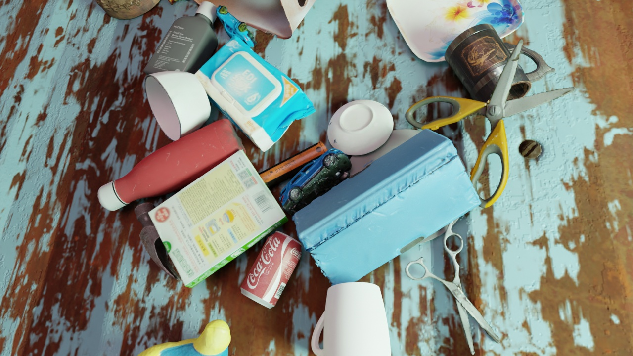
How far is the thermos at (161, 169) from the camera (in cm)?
71.6
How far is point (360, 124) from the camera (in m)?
0.681
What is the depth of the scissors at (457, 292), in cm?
58.4
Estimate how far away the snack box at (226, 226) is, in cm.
65.5
